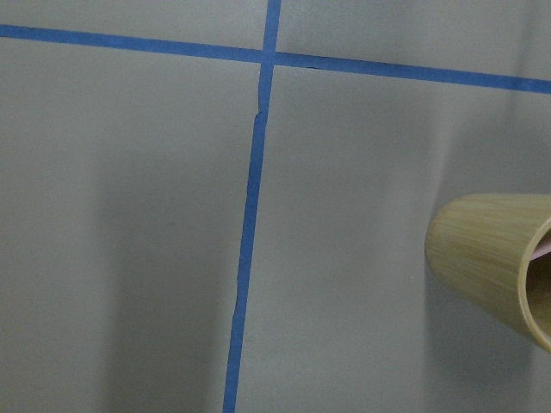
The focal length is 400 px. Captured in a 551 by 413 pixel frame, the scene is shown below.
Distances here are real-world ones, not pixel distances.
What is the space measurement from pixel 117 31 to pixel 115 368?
0.272 meters

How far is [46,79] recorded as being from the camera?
31.6 centimetres

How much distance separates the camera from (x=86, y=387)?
0.328 meters

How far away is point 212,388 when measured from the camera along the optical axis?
1.071ft

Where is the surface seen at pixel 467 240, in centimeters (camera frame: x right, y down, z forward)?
(11.7, 2.2, 24.4)

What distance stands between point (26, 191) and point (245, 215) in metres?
0.179

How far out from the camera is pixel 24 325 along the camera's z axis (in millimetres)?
327

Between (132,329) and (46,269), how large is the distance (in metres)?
0.085

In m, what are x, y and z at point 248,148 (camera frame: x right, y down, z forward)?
(-0.022, -0.045, 0.316)

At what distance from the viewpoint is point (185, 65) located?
0.314 m

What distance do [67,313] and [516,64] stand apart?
409 mm

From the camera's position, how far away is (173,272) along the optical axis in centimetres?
32.2

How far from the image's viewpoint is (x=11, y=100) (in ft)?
1.042

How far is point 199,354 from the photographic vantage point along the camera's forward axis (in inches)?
12.81

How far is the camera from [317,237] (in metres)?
0.319

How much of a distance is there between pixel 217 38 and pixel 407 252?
8.93 inches

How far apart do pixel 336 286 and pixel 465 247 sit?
0.358ft

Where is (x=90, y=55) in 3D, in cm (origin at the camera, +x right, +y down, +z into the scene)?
(-14.7, -11.9, 31.5)
